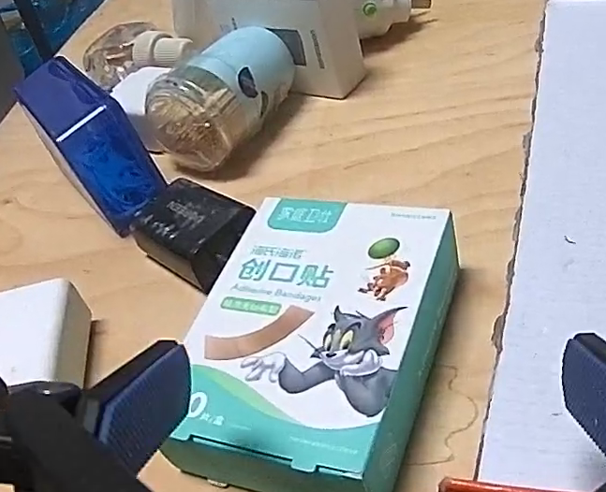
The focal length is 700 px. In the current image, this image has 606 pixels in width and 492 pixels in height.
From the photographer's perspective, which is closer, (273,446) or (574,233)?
(273,446)

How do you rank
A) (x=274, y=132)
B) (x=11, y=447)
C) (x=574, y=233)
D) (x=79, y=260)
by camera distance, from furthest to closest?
(x=274, y=132), (x=79, y=260), (x=574, y=233), (x=11, y=447)

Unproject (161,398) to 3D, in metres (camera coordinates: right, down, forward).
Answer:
(-0.025, 0.027, 0.119)

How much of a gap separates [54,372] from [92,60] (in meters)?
0.25

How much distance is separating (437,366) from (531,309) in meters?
0.04

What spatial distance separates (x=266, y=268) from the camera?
224 mm

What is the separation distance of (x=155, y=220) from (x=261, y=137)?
3.36 inches

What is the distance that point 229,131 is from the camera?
12.01 inches

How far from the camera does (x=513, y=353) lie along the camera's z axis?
0.21 metres

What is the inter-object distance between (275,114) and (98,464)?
287mm

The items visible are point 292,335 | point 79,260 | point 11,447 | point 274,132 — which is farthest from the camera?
point 274,132

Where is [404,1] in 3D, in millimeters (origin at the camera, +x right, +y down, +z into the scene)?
(54, -134, 365)

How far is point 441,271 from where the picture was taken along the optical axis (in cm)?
21.6

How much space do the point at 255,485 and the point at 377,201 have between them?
0.434 feet

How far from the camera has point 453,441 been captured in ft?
0.65

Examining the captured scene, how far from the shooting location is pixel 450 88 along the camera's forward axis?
1.080 ft

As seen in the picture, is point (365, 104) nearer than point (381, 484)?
No

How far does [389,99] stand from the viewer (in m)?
0.33

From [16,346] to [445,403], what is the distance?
0.488 feet

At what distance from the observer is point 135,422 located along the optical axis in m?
0.11

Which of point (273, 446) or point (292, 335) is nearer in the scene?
point (273, 446)

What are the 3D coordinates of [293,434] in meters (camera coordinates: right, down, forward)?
(-0.003, 0.049, 0.178)

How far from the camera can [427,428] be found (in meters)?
0.20
